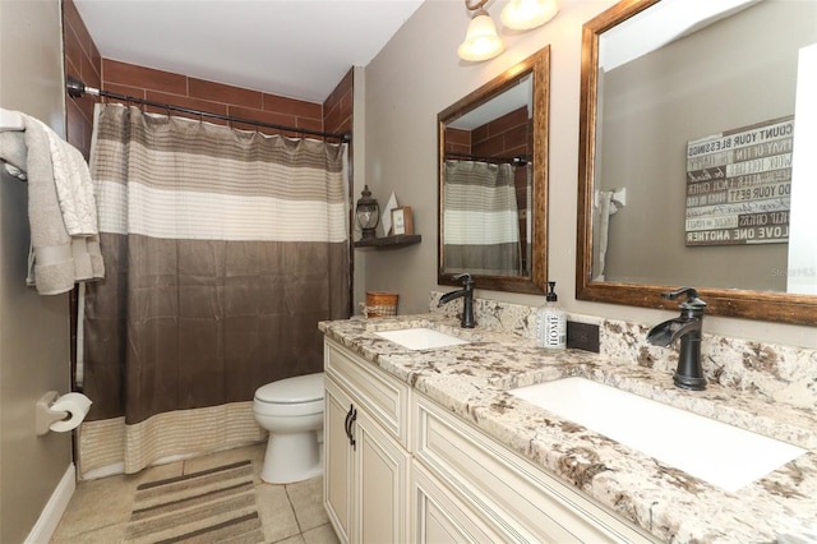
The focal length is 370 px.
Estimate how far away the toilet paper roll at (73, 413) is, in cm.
151.3
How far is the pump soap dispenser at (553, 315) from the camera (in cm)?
105.7
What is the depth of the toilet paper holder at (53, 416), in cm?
143.7
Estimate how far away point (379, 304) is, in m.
2.004
